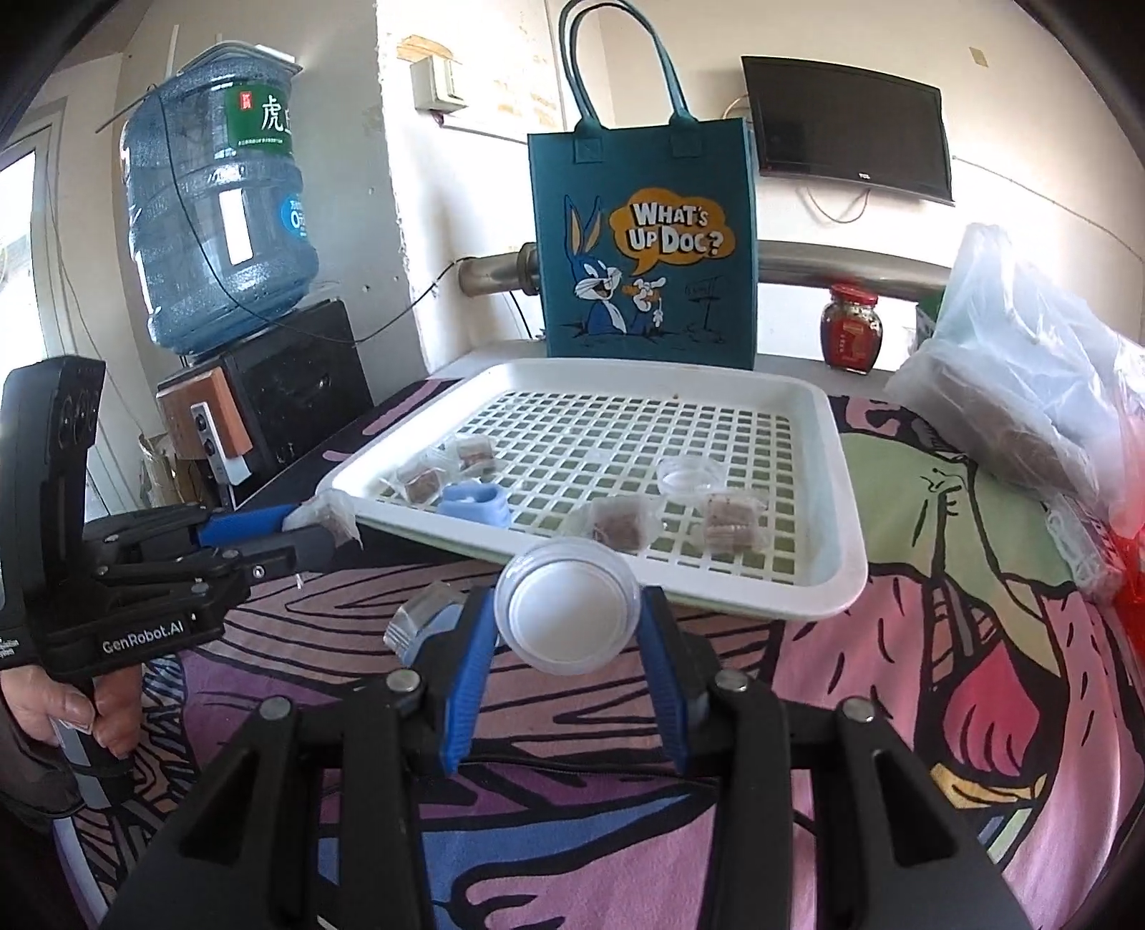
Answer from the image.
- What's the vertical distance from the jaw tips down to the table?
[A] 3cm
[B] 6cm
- [B] 6cm
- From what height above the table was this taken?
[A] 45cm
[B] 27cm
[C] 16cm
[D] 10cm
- [C] 16cm
